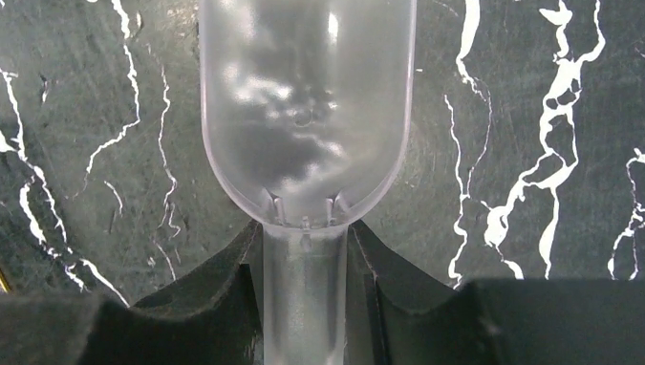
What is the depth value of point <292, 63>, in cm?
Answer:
About 11.4 centimetres from the camera.
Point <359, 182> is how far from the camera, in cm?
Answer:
Around 11.7 centimetres.
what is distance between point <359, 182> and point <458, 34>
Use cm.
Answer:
Looks like 8.9 centimetres.
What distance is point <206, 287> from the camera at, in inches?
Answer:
Point <206, 287> sits about 3.2 inches away.
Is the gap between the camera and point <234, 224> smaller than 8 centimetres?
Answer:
No.
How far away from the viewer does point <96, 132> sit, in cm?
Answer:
The camera is 16.7 centimetres from point <96, 132>.
